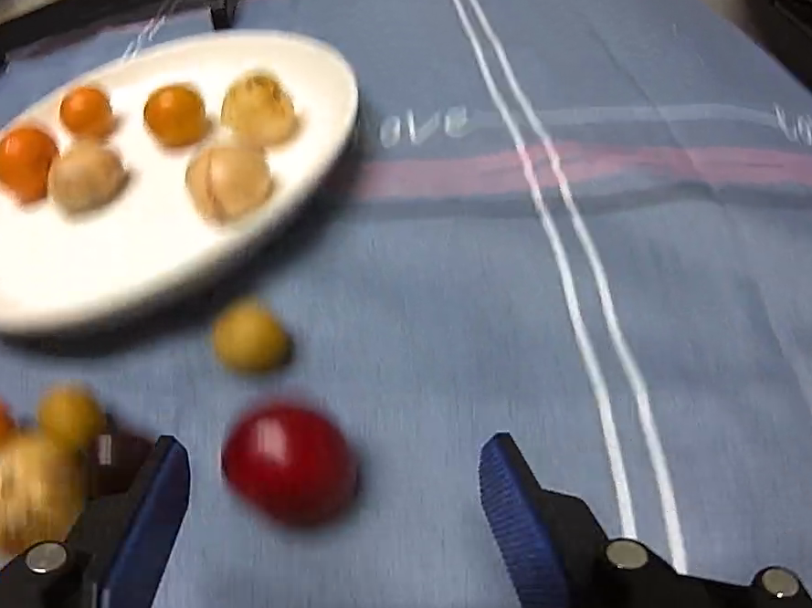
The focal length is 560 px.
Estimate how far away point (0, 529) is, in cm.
14.2
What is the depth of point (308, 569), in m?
0.151
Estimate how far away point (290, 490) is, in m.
0.143
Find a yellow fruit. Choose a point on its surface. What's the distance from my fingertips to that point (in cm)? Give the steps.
Where the fingertips would meet: at (342, 458), depth: about 12.9 cm
Yellow fruit: at (251, 343), depth: about 19.1 cm
Ahead = object depth - fingertip depth = 19.1 - 12.9 = 6.2 cm
Right of the fingertips: about -3.1 cm
Down from the fingertips: about -2.3 cm
Distance = sqrt(ahead^2 + right^2 + down^2) = sqrt(6.2^2 + (-3.1)^2 + (-2.3)^2) = 7.3 cm
